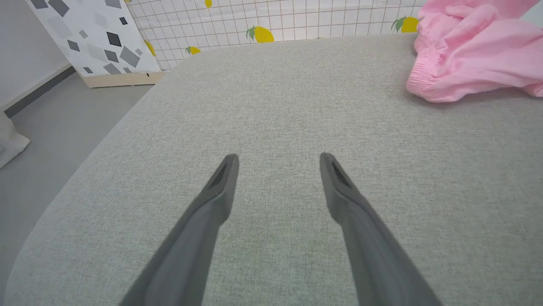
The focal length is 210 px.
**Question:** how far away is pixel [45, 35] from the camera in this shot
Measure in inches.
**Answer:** 48.2 in

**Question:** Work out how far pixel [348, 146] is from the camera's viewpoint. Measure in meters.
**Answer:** 0.191 m

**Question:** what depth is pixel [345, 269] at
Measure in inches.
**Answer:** 5.3 in

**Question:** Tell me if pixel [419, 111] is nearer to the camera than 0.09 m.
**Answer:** no

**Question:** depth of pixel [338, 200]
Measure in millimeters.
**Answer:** 80 mm

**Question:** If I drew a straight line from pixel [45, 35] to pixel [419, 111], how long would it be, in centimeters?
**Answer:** 199.9 cm

